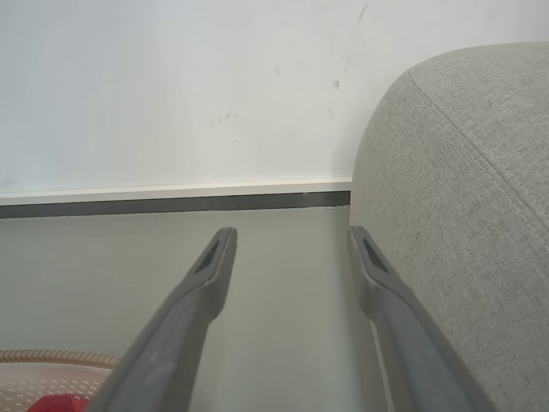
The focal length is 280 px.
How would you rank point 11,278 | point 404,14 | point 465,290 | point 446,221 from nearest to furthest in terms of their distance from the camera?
point 465,290
point 446,221
point 404,14
point 11,278

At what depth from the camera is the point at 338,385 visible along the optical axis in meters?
0.334

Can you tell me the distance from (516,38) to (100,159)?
70.8cm

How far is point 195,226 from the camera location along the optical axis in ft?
1.908

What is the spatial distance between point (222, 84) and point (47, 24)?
9.84 inches

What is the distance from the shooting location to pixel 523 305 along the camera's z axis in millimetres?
101

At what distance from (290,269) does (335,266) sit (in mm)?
79

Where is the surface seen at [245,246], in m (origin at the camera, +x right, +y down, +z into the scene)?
(-0.055, 0.077, 0.529)

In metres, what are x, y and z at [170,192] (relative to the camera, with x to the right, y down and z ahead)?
(-0.206, -0.026, 0.570)

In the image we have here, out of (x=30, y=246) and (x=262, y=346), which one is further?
(x=30, y=246)

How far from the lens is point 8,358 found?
269 millimetres

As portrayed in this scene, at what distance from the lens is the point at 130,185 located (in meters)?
0.582

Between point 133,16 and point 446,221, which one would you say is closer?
point 446,221

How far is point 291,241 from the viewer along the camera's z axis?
0.525m

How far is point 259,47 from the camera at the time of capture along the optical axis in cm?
40.5

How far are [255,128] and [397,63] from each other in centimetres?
24.0

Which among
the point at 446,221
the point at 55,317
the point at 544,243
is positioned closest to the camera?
the point at 544,243

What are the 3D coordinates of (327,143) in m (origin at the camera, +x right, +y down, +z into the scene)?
(0.093, -0.109, 0.486)

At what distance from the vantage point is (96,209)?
627mm

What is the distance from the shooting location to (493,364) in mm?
104

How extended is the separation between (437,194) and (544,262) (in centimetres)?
7.4

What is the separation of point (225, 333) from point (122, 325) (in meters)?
0.169

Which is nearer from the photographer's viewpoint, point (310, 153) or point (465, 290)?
point (465, 290)
